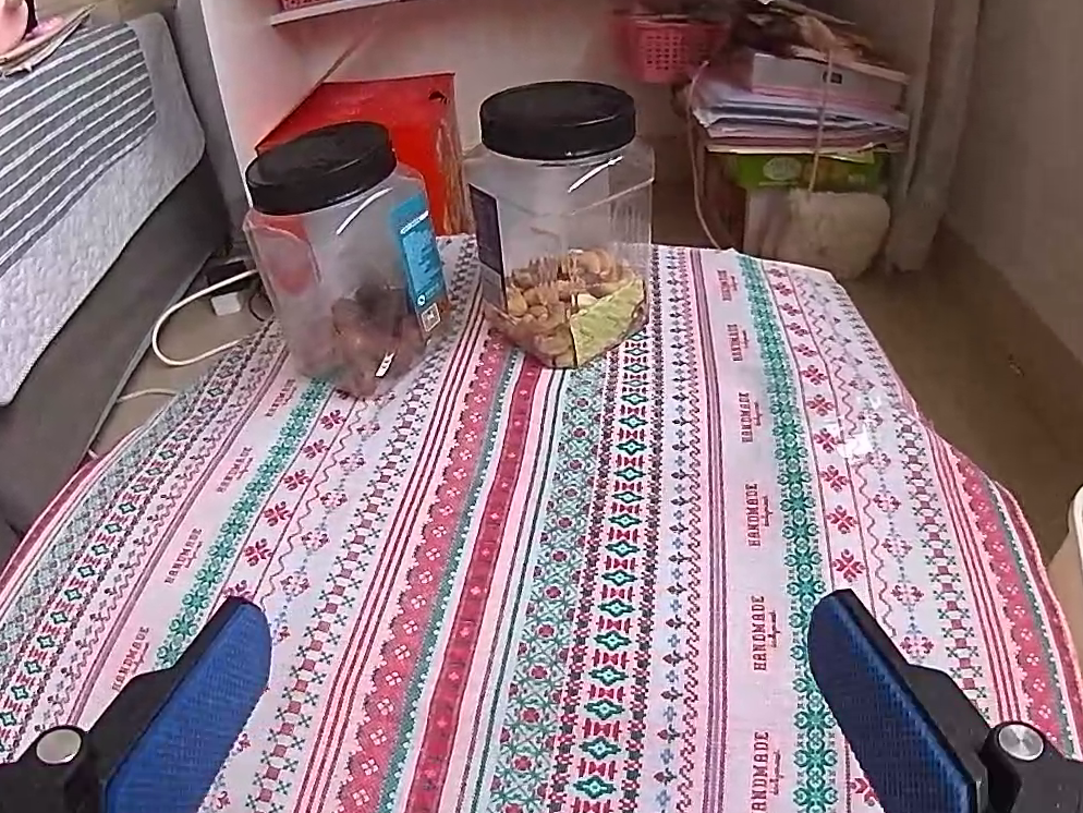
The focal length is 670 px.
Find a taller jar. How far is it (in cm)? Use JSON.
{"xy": [562, 170], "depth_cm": 35.6}
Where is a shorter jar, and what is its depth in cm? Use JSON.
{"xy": [338, 229], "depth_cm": 35.8}
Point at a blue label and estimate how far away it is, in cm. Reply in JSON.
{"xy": [411, 225], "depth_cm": 39.7}
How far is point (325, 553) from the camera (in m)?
0.340
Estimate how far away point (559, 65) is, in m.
1.121
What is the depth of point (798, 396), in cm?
39.1
